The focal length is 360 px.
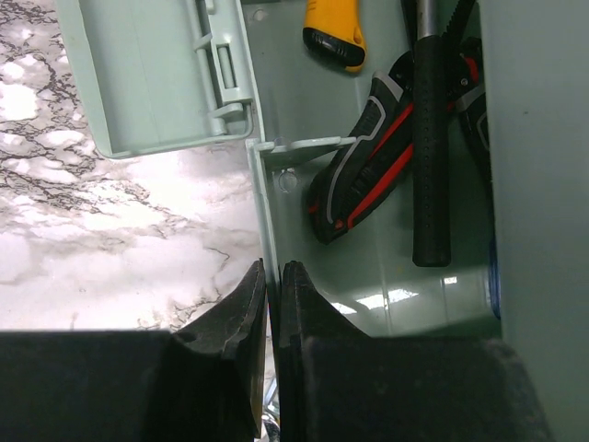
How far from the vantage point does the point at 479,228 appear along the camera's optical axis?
0.237 m

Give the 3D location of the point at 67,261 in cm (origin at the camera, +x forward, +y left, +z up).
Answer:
(22.3, 14.3, -2.3)

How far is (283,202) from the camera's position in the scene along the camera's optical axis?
0.223 metres

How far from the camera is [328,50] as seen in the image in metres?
0.206

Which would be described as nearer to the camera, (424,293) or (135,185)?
(135,185)

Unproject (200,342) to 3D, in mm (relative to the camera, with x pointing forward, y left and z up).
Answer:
(70, 19, -23)

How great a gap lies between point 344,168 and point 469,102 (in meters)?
0.081

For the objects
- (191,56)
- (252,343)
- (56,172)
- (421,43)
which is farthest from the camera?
(56,172)

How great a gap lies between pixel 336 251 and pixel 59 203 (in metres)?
0.175

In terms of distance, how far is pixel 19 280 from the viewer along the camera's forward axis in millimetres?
220

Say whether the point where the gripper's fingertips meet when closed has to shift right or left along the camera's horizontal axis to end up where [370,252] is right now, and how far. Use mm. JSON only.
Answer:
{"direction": "right", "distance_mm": 55}

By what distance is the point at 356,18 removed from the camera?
8.10 inches

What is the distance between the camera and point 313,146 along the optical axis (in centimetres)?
14.9

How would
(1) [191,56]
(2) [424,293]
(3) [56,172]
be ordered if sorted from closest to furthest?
(1) [191,56], (3) [56,172], (2) [424,293]

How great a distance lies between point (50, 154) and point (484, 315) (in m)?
0.302

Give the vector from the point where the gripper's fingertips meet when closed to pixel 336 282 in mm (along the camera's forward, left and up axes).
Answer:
(87, -32, -18)

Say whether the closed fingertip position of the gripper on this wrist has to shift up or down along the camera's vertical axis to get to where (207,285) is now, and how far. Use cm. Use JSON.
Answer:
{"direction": "down", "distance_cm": 2.1}

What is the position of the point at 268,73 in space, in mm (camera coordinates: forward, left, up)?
(215, 17, 91)

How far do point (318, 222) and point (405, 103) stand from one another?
0.085m

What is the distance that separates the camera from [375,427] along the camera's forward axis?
0.029 meters

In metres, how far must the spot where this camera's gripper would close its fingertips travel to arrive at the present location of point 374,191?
0.090

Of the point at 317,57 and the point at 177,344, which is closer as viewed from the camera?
the point at 177,344

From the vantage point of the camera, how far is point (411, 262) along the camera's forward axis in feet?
0.793

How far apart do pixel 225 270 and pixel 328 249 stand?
0.069 meters

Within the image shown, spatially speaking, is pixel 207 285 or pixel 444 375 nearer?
pixel 444 375

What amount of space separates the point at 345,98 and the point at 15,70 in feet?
0.645

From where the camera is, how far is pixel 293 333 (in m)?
0.076
